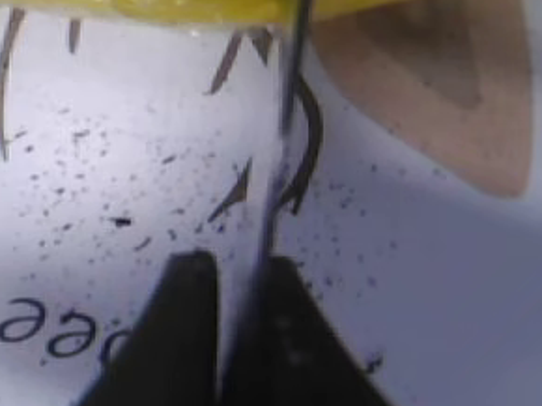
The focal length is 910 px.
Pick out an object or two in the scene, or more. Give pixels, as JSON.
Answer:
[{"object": "thin blade", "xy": [296, 32]}]

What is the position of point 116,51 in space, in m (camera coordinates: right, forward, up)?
(-0.025, 0.144, 0.024)

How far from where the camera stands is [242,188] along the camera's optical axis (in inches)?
5.91

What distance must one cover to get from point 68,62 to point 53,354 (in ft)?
0.158

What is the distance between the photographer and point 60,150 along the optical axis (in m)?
0.147

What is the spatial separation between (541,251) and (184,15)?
0.073 metres

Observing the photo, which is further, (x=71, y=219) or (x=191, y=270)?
(x=71, y=219)

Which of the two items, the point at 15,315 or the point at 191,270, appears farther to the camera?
the point at 15,315

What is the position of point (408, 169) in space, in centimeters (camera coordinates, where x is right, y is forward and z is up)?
(2.2, 15.1, 0.6)

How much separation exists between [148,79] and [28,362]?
51 mm

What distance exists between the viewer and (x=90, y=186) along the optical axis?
0.149 metres

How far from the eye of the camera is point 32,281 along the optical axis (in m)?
0.151

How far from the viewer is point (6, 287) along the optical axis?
5.95 inches

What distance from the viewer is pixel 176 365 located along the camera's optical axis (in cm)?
9.2

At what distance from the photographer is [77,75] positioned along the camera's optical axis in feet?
0.475

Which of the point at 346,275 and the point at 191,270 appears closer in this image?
the point at 191,270

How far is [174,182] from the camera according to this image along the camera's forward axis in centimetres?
14.9
